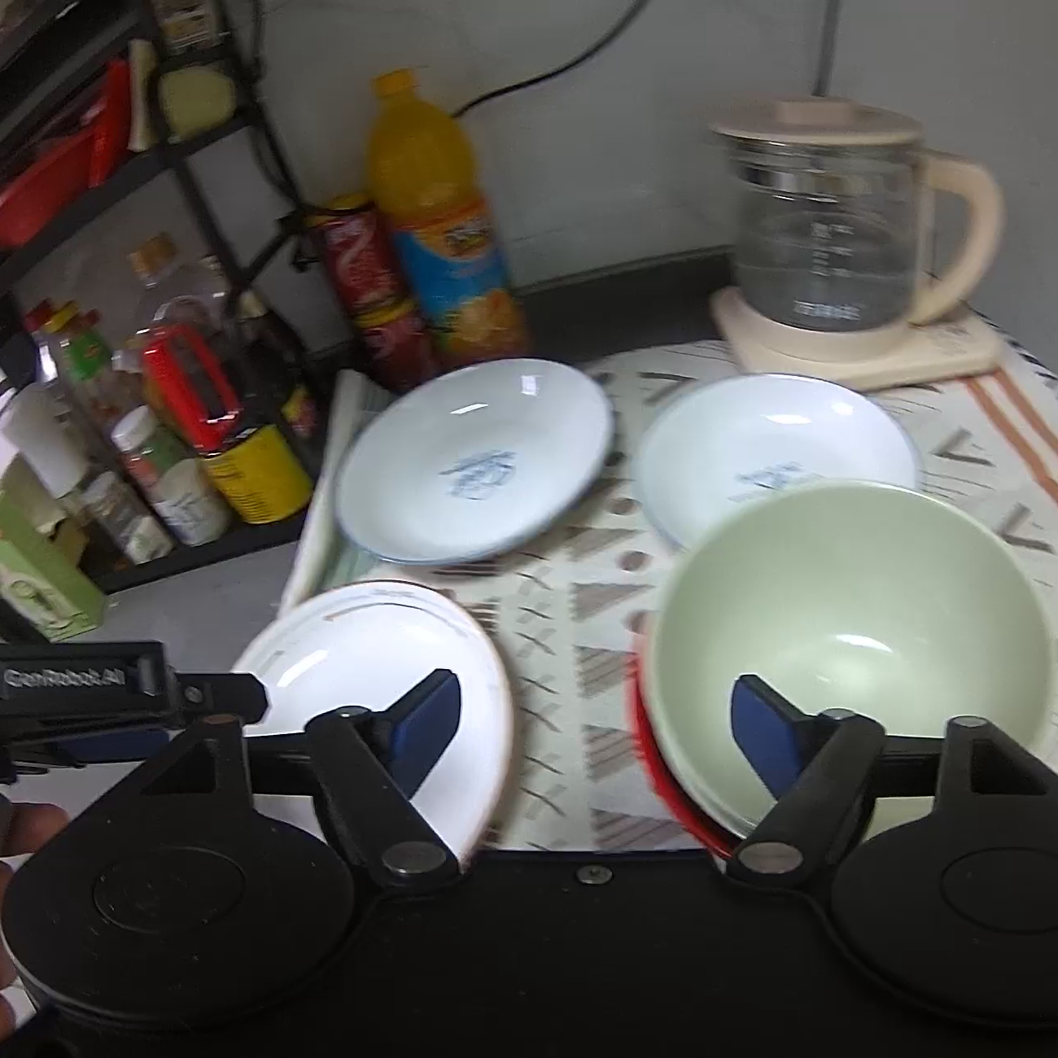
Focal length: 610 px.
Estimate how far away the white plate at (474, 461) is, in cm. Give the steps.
Physical span ≈ 19.7 cm
Edges: (342, 529), (606, 397)
Span in the image = √((606 - 342)² + (529 - 397)²) = 295 px
Distance = focal length · physical span / span in the image = 610 · 19.7 / 295 = 40.7 cm
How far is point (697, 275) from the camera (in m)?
0.514
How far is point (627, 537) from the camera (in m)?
0.369
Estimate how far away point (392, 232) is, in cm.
40.5
